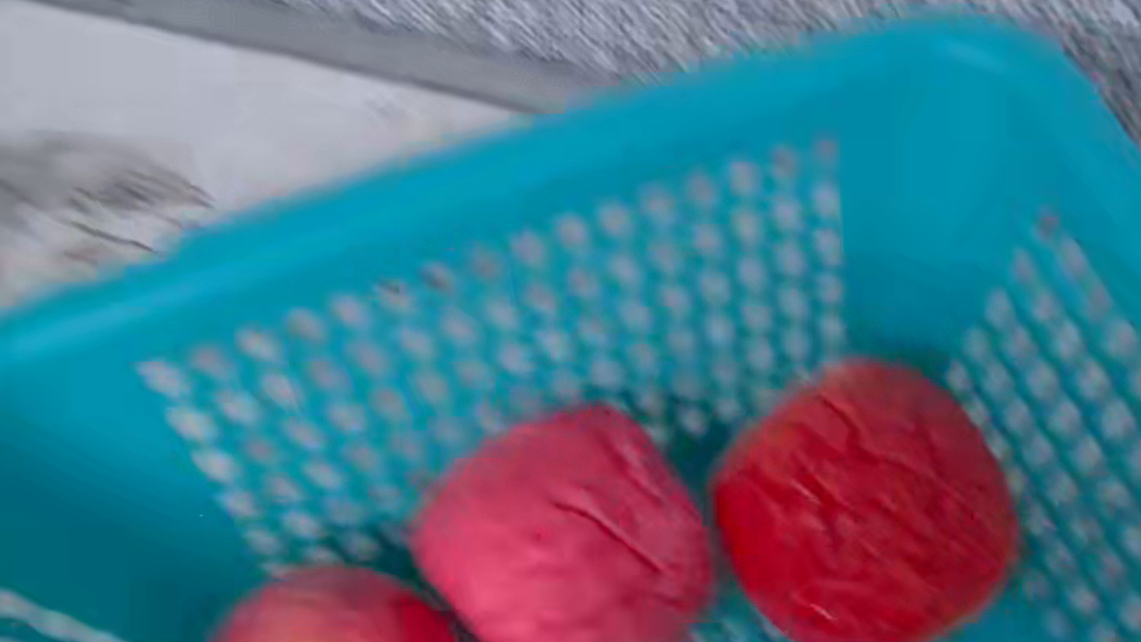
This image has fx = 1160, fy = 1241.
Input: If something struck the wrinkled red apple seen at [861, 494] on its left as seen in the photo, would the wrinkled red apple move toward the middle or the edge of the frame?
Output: The edge
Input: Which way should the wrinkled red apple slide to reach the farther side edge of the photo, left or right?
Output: Left
